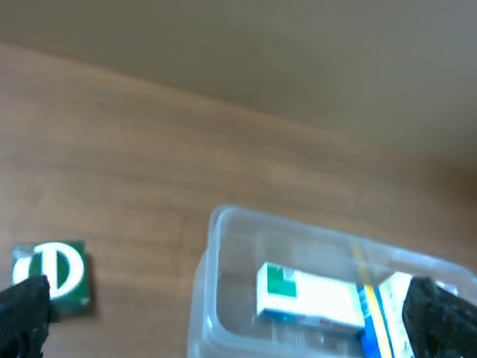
Prompt: Checking: how far is the green-and-white Panadol box seen at (305,299) from the container seen at (237,339)?
Response: 5.6 inches

Prompt: Find the true width of the green-and-white Panadol box seen at (305,299).
Response: 2.1 inches

Prompt: Next: overall length of the green-and-white Panadol box seen at (305,299).
Response: 4.8 inches

Prompt: Now determine: the green-and-white Panadol box seen at (305,299) or the container seen at (237,339), which is farther from the camera?
Response: the green-and-white Panadol box

